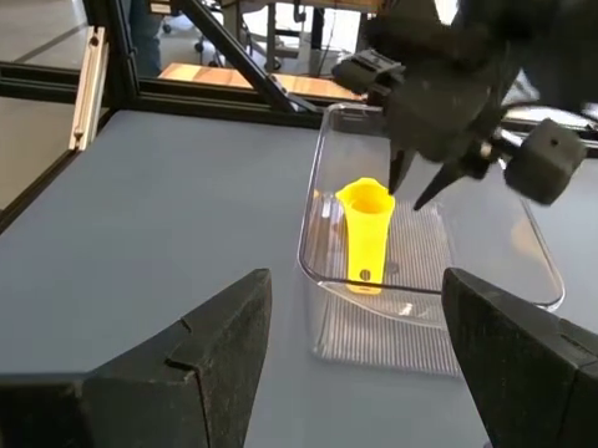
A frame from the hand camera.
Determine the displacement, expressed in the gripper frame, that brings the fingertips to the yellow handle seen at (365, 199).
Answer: 2.4 cm to the right, then 5.6 cm down, then 27.1 cm forward
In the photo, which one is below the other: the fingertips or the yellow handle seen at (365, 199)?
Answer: the fingertips
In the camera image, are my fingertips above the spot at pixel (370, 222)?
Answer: nope
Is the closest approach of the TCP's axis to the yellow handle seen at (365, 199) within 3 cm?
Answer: nope
